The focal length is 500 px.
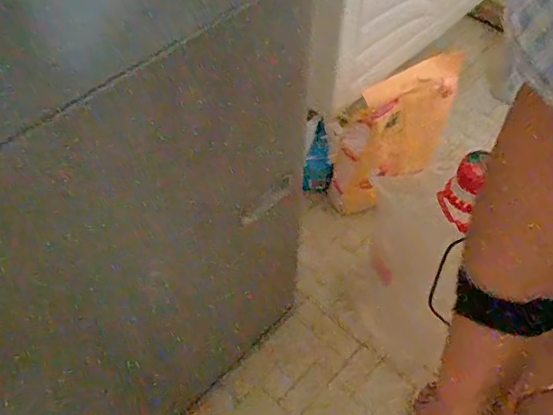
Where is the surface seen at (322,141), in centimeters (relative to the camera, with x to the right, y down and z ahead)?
(10.8, -15.4, 117.2)

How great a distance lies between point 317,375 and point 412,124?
556mm

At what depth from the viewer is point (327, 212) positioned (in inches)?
47.86

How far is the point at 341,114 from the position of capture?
116.9 cm

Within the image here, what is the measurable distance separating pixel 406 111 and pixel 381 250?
0.325 meters

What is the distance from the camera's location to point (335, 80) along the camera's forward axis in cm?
106.4

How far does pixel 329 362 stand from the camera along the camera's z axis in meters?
1.027

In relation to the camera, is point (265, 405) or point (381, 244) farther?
point (381, 244)

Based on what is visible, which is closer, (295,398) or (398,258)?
(295,398)

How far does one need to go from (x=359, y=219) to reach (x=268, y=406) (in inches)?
18.43

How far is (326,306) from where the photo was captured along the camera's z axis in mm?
1089

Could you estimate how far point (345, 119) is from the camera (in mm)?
1173

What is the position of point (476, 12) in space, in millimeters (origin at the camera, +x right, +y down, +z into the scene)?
(552, -538, 1384)

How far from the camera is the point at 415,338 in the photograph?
3.369 ft

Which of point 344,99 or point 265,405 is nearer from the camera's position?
point 265,405

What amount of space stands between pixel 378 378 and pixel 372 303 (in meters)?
0.162

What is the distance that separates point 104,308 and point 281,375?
39.0 centimetres

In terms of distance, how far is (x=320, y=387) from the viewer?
1003 mm

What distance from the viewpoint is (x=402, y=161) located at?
3.670 feet

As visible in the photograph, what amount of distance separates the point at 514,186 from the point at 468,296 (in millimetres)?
76

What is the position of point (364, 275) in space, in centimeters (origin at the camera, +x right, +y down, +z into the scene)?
(19.9, 15.3, 113.2)
